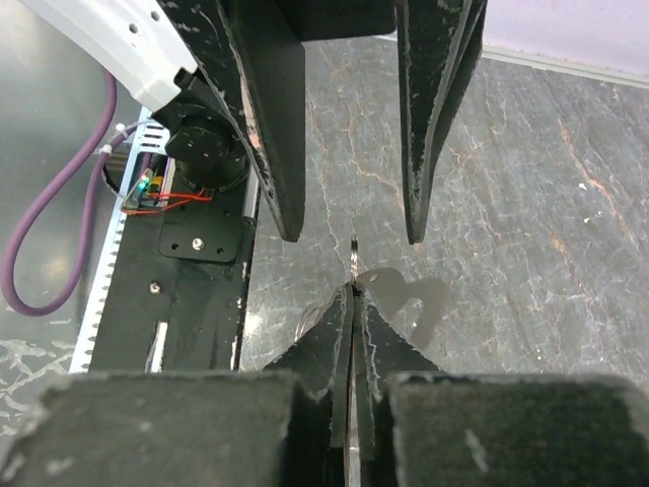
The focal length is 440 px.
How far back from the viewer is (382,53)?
548mm

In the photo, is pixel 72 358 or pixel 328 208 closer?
pixel 72 358

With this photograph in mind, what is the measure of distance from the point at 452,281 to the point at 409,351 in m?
0.369

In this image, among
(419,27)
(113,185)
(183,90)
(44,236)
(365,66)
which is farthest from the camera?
(365,66)

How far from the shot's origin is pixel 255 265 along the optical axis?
1.382ft

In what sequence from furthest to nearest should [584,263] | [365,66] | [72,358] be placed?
[365,66]
[584,263]
[72,358]

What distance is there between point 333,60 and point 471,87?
179mm

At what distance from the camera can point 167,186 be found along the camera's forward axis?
1.416 feet

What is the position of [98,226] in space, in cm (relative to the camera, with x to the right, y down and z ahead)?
(-20.4, -1.5, 41.3)

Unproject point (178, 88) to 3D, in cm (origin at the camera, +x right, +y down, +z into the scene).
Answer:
(-9.9, -10.6, 30.8)

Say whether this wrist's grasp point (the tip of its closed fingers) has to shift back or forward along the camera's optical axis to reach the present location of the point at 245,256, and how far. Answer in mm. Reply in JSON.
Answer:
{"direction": "forward", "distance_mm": 272}

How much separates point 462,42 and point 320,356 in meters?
0.088

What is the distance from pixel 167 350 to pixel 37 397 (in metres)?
0.097

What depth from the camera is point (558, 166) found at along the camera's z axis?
517 mm

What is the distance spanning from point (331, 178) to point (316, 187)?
19 mm

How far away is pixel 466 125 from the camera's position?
1.714ft

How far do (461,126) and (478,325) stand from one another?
24.3cm

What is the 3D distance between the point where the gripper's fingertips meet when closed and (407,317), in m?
0.285

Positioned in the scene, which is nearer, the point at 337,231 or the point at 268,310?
the point at 268,310

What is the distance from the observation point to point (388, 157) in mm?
489

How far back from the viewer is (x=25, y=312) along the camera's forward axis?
34.6 centimetres

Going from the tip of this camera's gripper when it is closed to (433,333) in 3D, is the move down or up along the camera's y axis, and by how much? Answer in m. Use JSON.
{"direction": "down", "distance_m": 0.070}

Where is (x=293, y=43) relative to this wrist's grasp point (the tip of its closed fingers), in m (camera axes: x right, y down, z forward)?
(-0.022, -0.091, 0.014)

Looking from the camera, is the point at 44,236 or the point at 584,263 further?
the point at 584,263

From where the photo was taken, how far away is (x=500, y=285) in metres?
0.446

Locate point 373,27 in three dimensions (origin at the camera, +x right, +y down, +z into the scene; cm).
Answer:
(1.8, -8.0, 16.1)

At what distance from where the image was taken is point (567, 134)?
53.9cm
